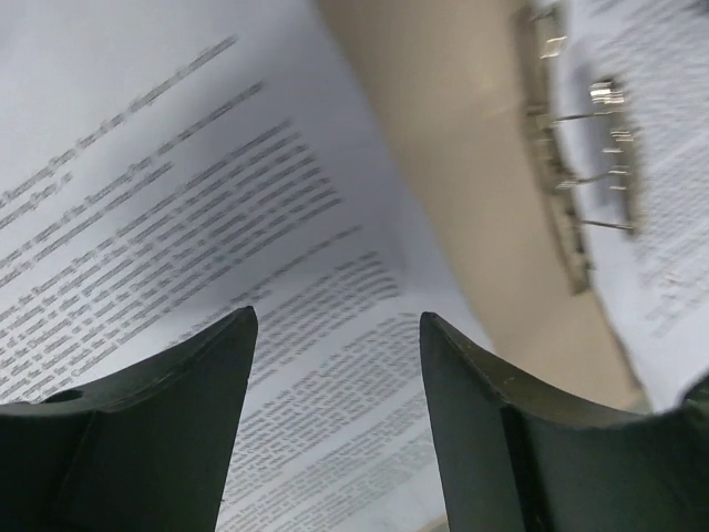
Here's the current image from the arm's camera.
- the spot at pixel [108, 120] compared to the spot at pixel [134, 411], nearer: the spot at pixel [134, 411]
- camera range to the spot at pixel [194, 161]: 13.4 cm
- z offset the spot at pixel [659, 255] from the spot at pixel [150, 239]: 6.8 cm
- depth reading for the spot at pixel [178, 515]: 8.8 cm
